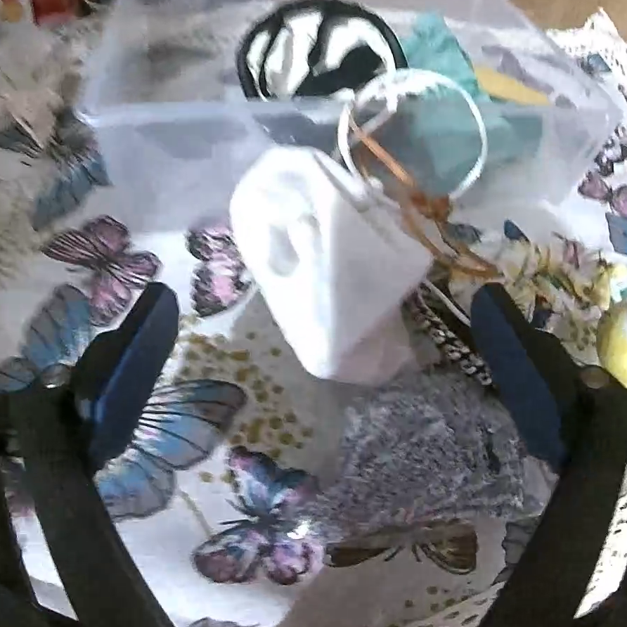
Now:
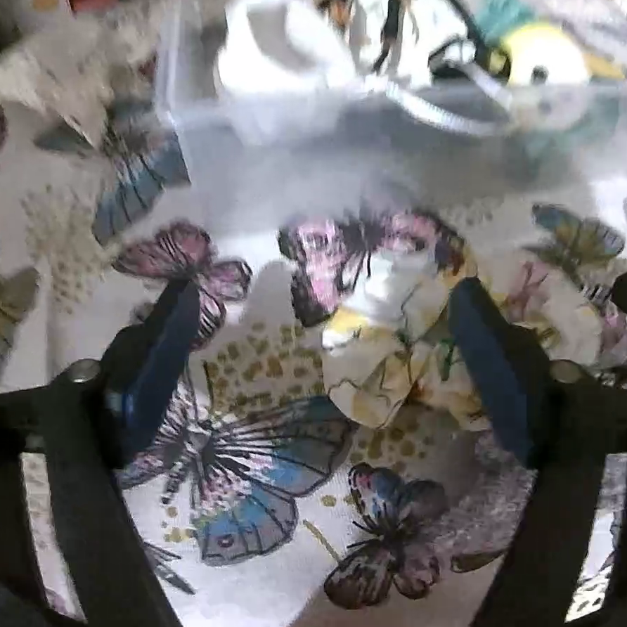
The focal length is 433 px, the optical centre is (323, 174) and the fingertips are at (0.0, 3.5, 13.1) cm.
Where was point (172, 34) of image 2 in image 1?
[104, 54]
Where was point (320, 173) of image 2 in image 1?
[233, 183]
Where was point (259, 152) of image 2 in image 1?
[179, 161]
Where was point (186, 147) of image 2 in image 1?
[108, 153]
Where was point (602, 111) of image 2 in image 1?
[522, 132]
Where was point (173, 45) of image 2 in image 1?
[103, 64]
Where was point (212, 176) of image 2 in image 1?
[135, 180]
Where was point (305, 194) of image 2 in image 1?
[216, 200]
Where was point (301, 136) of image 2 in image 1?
[219, 148]
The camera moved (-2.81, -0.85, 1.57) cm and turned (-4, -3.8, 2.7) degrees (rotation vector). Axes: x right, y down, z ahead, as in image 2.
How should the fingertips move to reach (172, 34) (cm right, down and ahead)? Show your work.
In image 1: (104, 54)
Lens distortion: too large to triangulate
Depth ≈ 13.9 cm
Right of the camera ≈ -5.3 cm
Down from the camera ≈ -4.9 cm
From the fingertips = (right, down, depth) - fingertips = (-5.3, -4.9, 13.9) - (0.0, 3.5, 13.1) = (-5.3, -8.4, 0.8) cm
Between the fingers? no
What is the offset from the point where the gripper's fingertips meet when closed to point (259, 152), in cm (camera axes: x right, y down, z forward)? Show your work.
In image 1: (179, 161)
Lens distortion: too large to triangulate
Depth ≈ 13.6 cm
Right of the camera = (x - centre x) * depth / focal length = (259 - 323) * 13.6 / 433 = -2.0 cm
Down from the camera = (y - centre y) * depth / focal length = (152 - 174) * 13.6 / 433 = -0.7 cm
From the fingertips = (right, down, depth) - fingertips = (-2.0, -0.7, 13.6) - (0.0, 3.5, 13.1) = (-2.0, -4.2, 0.5) cm
Between the fingers? no
